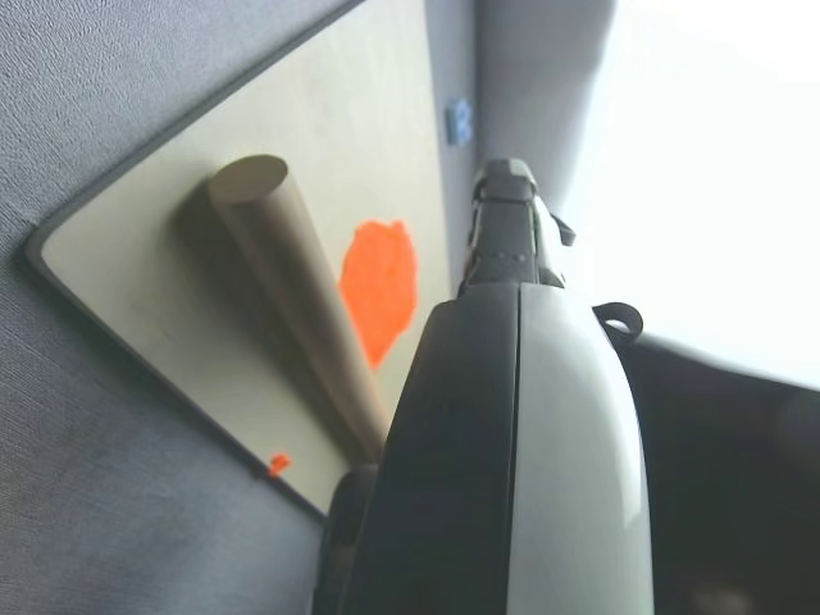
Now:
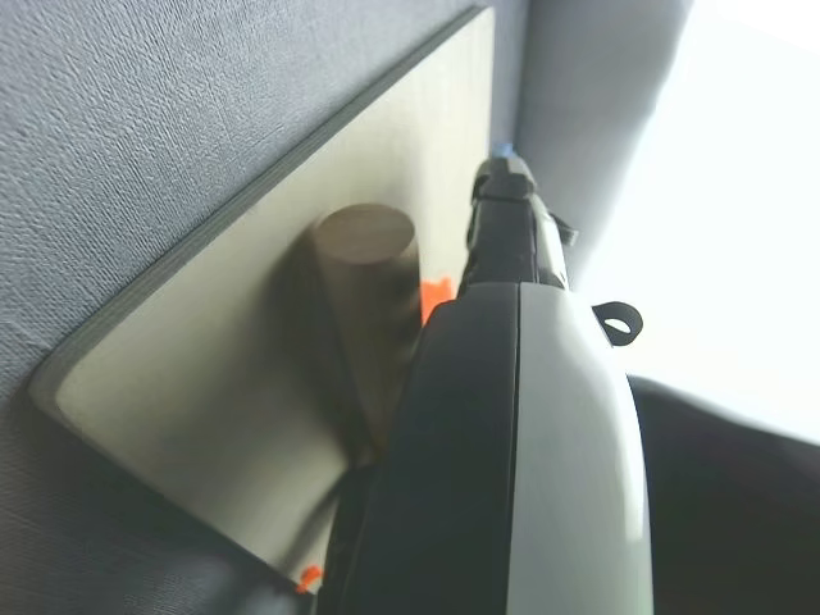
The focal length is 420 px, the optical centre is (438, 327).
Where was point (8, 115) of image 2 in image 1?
out of view
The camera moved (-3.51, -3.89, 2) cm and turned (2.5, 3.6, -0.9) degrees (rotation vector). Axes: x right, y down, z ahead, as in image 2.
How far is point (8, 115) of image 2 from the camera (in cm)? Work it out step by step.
Same point in image 1: out of view, so can't triangulate
Depth by eye ~ 4.8 cm
